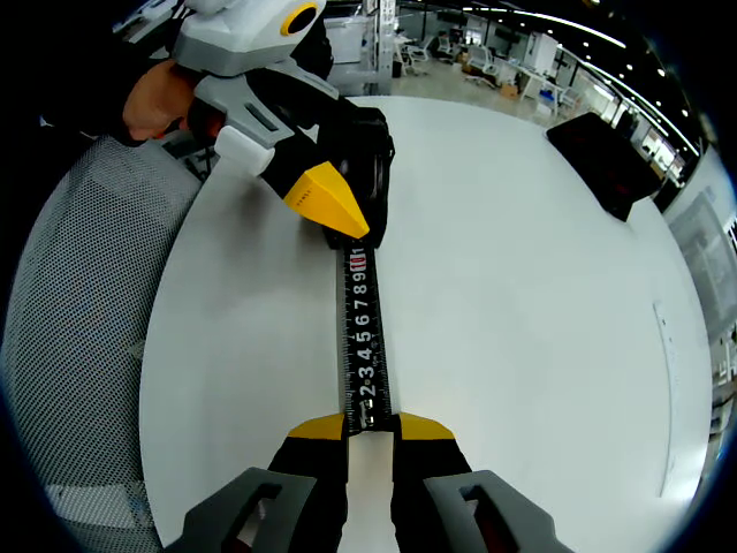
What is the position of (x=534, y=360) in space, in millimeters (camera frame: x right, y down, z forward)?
(117, 48, 142)

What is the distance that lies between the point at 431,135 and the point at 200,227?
11.98 inches

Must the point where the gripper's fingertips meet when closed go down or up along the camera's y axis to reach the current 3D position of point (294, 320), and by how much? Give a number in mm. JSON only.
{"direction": "up", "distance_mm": 43}

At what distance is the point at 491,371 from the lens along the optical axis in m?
0.14

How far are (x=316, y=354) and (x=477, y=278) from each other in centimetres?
12.7

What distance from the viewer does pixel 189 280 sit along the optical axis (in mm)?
173

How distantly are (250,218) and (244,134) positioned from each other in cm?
11.6

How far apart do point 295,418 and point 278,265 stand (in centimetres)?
11.1

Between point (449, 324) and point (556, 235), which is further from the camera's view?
point (556, 235)

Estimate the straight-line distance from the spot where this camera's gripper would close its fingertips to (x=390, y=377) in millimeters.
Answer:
21

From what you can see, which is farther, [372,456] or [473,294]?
[473,294]

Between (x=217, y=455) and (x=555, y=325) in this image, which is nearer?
(x=217, y=455)

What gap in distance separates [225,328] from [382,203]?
0.14 m

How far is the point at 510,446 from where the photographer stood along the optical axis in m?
0.12

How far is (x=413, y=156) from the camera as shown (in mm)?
247

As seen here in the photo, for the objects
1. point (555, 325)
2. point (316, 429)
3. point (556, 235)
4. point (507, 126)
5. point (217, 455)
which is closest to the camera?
point (316, 429)

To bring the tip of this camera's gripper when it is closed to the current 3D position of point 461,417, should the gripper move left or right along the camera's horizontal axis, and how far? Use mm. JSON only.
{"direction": "right", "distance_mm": 51}

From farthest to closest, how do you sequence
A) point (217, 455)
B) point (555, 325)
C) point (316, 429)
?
point (555, 325), point (217, 455), point (316, 429)

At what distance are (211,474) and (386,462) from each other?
121 mm

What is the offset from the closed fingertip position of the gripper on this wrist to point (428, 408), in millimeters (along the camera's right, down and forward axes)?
(31, 7, 6)

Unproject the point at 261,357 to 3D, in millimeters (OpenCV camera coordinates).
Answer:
(-71, 43, 145)

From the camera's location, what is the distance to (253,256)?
182 mm

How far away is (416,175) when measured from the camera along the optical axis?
0.748 ft

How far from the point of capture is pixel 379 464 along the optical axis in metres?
0.11

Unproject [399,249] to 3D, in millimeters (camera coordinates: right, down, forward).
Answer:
(21, -33, 184)

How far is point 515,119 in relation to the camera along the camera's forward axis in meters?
0.35

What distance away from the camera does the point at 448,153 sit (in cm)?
25.2
